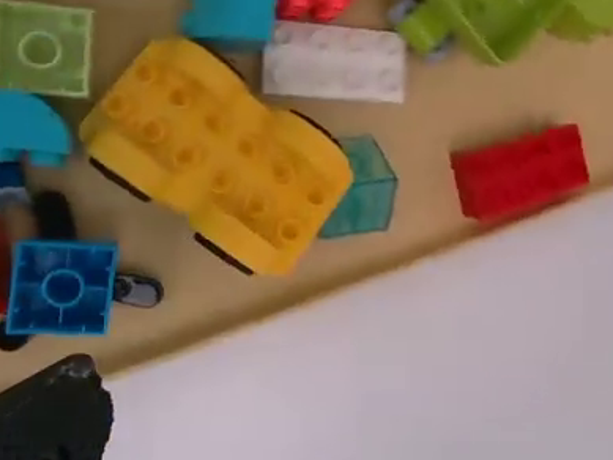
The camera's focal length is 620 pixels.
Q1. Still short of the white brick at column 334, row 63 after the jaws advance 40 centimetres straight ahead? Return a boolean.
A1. False

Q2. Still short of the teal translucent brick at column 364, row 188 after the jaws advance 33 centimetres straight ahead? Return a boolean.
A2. False

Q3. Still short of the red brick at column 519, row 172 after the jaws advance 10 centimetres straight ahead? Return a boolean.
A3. True

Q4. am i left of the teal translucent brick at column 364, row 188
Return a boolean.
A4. False

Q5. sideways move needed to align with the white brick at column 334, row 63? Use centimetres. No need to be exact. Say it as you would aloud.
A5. Left three centimetres.

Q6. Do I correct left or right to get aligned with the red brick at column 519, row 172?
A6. Right.

